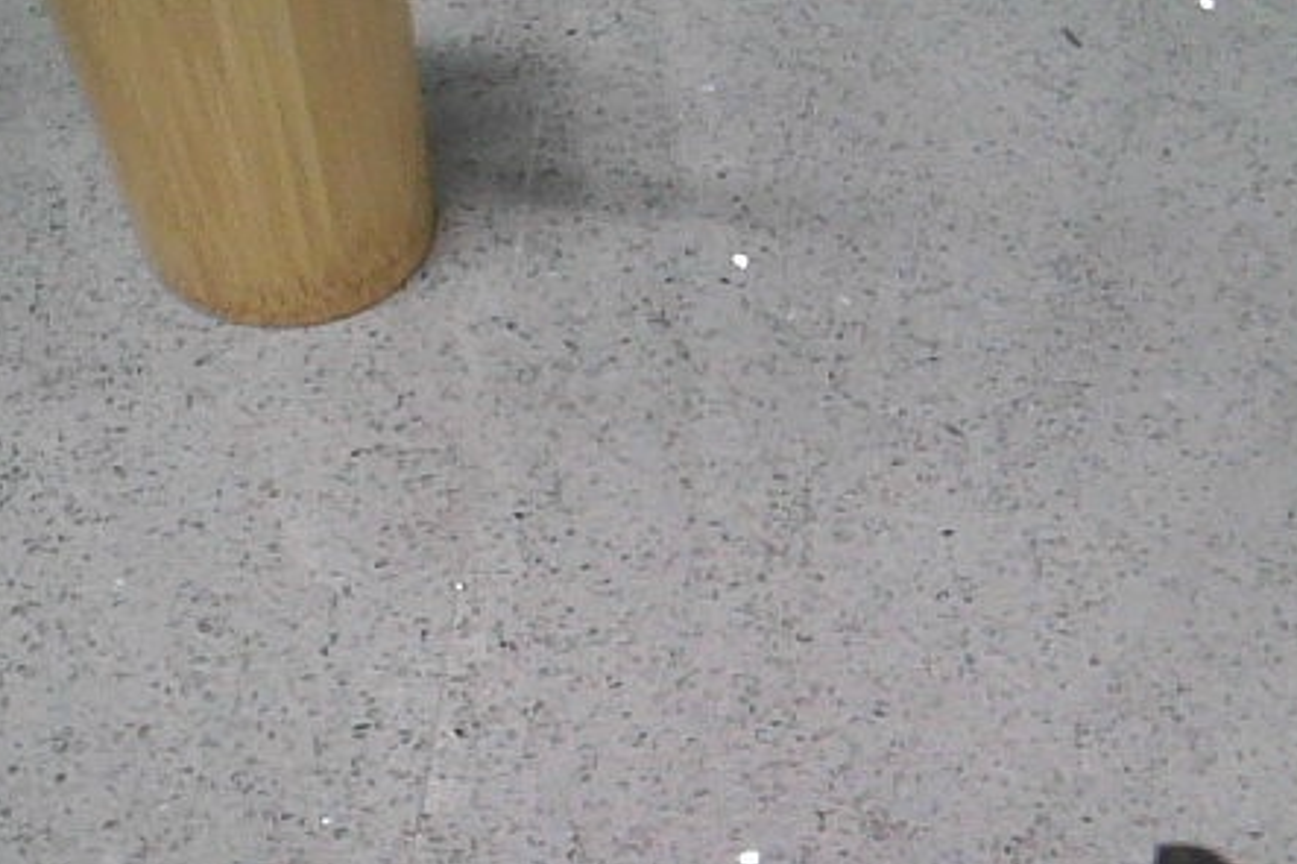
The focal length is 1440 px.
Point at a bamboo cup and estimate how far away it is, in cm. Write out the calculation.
Pixel: (232, 95)
Opposite edges: (98, 121), (418, 86)
Size in pixels = √((418 − 98)² + (121 − 86)²) = 322 px
Actual size ≈ 7.2 cm
Distance = focal length × actual size / size in pixels = 1440 × 7.2 / 322 = 32.2 cm
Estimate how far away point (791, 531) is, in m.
0.360
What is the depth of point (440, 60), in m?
0.445
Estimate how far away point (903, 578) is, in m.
0.355
